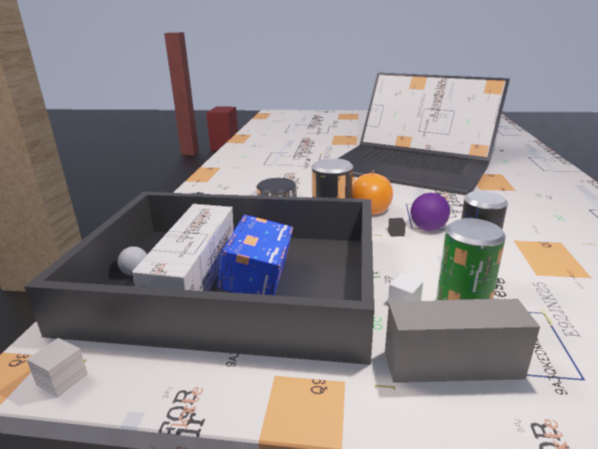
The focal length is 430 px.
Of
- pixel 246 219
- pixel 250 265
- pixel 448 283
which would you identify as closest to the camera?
pixel 448 283

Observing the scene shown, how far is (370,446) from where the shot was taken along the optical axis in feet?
1.27

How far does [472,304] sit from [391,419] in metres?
0.15

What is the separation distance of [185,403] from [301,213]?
1.220 ft

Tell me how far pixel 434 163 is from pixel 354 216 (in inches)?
17.99

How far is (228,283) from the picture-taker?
1.894 ft

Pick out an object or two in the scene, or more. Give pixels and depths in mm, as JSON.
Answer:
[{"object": "can", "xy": [277, 187], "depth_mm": 883}, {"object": "ball", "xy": [130, 259], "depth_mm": 626}, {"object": "cube", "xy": [405, 289], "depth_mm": 551}]

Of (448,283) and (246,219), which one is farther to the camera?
(246,219)

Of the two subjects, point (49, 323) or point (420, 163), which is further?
point (420, 163)

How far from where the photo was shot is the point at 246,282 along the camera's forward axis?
573mm

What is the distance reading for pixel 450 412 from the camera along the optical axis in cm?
41.9

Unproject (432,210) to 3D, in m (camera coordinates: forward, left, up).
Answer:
(0.728, -0.225, 0.023)

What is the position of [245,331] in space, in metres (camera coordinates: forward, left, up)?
(0.482, 0.060, -0.120)

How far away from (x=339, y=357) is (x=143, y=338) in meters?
0.23

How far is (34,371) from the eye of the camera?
0.45 m

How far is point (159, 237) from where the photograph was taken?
76.3 cm

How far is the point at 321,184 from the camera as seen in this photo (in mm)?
757

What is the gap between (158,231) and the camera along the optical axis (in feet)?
2.56
